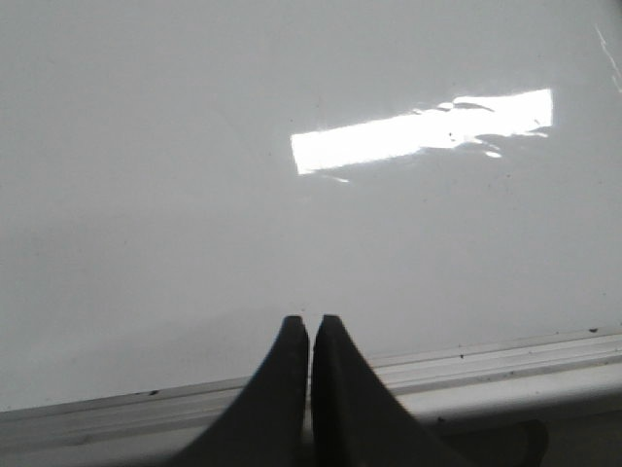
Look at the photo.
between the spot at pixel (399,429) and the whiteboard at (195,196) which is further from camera The whiteboard at (195,196), it's more distant.
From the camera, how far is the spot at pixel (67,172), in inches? Estimated at 6.4 in.
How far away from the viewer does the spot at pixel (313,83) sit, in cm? That's 17.1 cm.
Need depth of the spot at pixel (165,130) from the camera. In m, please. 0.167 m or so.
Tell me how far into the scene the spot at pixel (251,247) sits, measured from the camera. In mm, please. Roughly 160 mm.
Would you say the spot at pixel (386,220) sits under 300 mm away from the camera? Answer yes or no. Yes.
